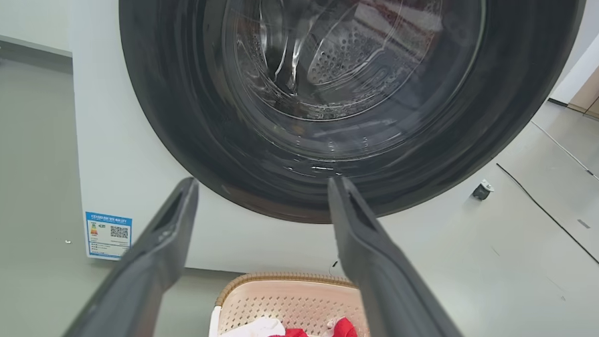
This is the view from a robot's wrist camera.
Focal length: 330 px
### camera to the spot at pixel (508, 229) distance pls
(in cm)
roughly 131.6 cm

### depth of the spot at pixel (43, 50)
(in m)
roughly 1.032 m

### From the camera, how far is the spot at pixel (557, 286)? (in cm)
roughly 113.0 cm

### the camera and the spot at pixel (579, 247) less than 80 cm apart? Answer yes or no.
no

